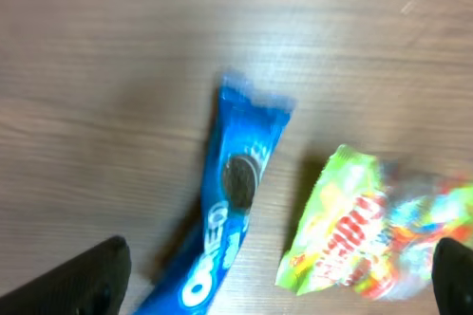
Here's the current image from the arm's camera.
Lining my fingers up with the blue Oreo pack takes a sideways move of 1.6 centimeters to the left.
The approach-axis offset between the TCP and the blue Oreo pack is 13.7 centimeters.
